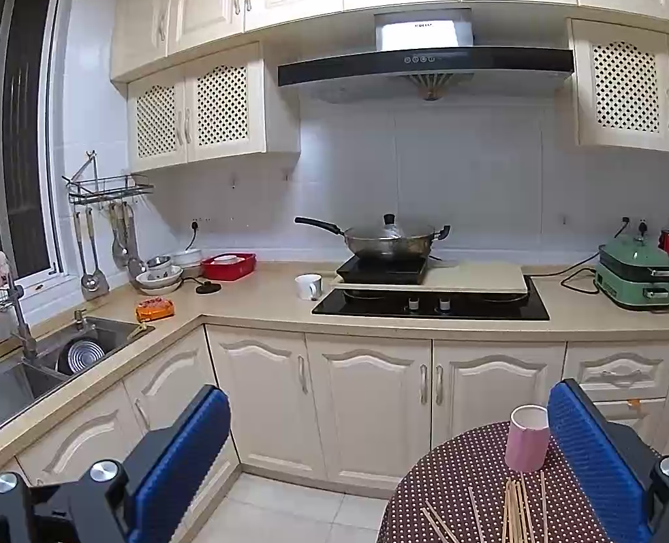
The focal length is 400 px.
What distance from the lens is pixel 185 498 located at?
0.091 metres

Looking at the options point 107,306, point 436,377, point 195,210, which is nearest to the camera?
point 436,377

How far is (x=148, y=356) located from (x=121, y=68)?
123.3cm

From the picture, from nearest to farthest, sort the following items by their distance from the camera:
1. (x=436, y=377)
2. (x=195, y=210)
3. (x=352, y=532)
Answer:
(x=436, y=377)
(x=352, y=532)
(x=195, y=210)

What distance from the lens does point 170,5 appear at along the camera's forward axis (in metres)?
1.276

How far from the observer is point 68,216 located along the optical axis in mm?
1376

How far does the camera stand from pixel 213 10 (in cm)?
122.6

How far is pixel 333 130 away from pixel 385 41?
55.5 centimetres

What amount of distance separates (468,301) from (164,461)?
1.276m

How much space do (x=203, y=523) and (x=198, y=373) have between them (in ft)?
2.014

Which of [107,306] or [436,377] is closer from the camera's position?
[436,377]

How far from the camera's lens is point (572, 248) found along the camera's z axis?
4.697 feet

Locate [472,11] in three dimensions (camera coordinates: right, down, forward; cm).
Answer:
(40.9, -83.3, 103.0)

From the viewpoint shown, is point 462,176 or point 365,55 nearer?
point 365,55

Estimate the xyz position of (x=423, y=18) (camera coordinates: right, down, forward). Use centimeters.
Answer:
(25.4, -79.8, 106.3)

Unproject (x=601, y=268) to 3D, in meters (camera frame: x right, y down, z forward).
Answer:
(0.956, -0.011, 1.224)

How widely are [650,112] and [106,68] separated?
7.064 feet

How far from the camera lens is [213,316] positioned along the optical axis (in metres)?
1.367

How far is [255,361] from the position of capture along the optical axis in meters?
1.361

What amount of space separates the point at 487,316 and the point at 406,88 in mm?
872

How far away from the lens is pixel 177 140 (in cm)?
154.2

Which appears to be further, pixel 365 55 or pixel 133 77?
pixel 133 77

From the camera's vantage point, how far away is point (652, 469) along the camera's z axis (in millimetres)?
61
